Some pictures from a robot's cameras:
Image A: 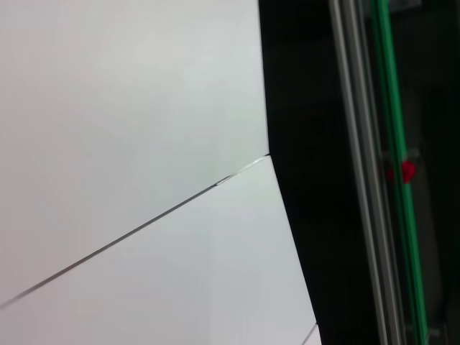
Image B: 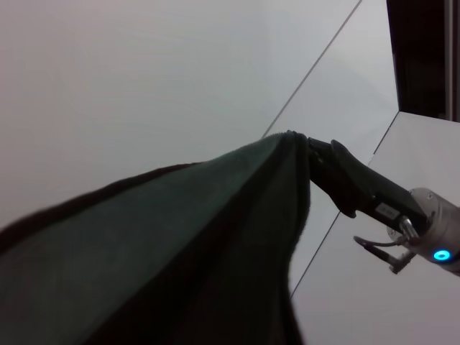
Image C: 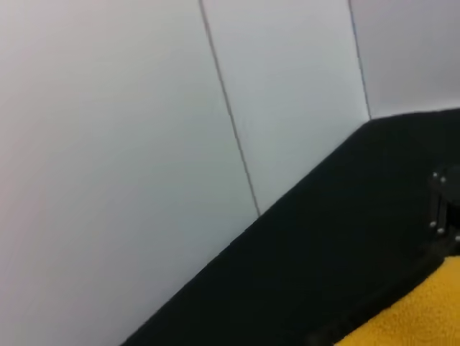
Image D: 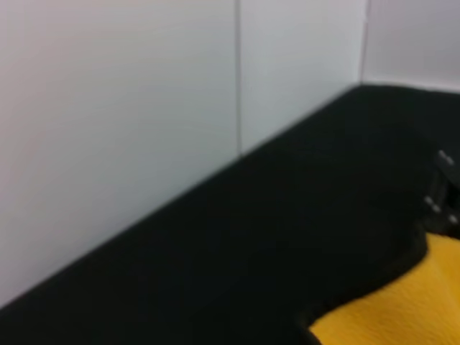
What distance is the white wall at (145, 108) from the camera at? ~0.43 metres.
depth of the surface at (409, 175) ~0.51 metres.
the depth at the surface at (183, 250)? ~0.41 metres.
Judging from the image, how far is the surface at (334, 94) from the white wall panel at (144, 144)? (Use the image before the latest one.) ~0.42 metres.
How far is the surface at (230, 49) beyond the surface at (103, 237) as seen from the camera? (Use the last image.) ~0.09 metres.
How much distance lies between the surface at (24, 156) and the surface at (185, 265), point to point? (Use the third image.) ~0.23 metres.
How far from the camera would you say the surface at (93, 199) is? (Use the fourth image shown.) ~0.40 metres.
